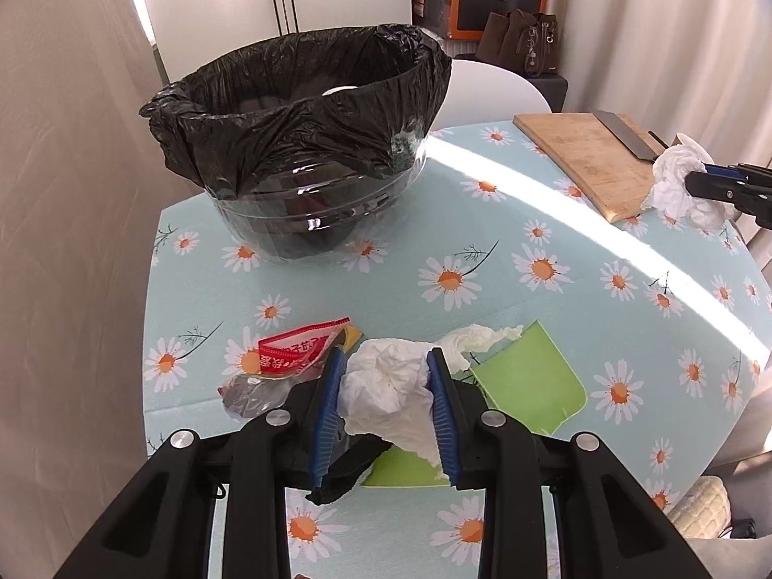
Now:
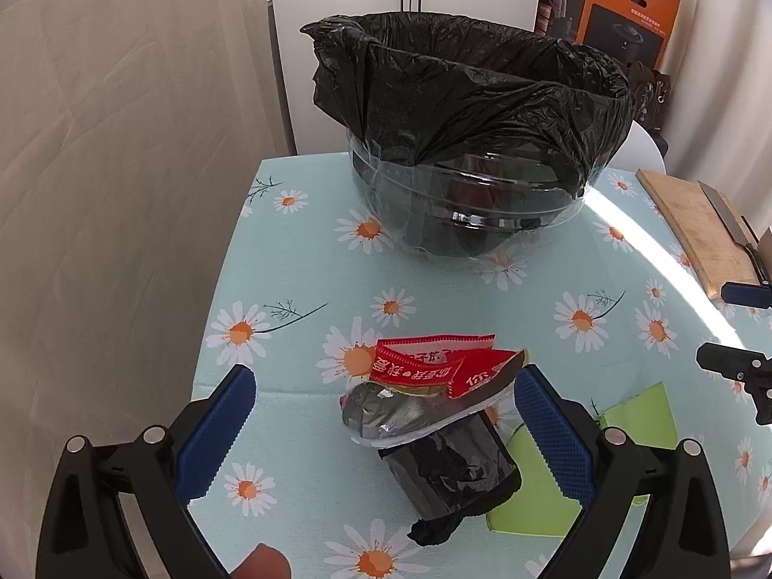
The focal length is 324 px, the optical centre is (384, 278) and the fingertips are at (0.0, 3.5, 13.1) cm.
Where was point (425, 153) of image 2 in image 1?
[238, 188]
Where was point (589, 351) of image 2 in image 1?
[460, 306]
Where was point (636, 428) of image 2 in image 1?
[519, 376]
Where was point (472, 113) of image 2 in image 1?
[251, 149]
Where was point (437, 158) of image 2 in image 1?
[245, 189]
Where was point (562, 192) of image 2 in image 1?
[368, 178]
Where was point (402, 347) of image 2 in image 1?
[278, 343]
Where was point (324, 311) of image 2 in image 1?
[221, 328]
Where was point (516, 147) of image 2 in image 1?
[293, 163]
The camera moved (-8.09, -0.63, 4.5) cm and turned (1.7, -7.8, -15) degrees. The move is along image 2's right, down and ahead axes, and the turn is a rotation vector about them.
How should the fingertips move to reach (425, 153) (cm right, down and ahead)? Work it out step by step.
Same point in image 1: (238, 188)
Lens distortion: too large to triangulate
Depth ≈ 18.1 cm
Right of the camera ≈ 2.4 cm
Down from the camera ≈ -7.4 cm
Offset = (right, down, depth) - fingertips = (2.4, -7.4, 18.1) - (0.0, 3.5, 13.1) = (2.4, -10.9, 5.0) cm
Between the fingers? no
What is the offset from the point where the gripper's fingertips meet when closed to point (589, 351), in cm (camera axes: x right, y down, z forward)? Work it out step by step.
Same point in image 1: (460, 306)
Lens distortion: too large to triangulate
Depth ≈ 23.8 cm
Right of the camera ≈ 18.1 cm
Down from the camera ≈ 6.4 cm
Offset = (right, down, depth) - fingertips = (18.1, 6.4, 23.8) - (0.0, 3.5, 13.1) = (18.1, 2.9, 10.7) cm
Between the fingers? no
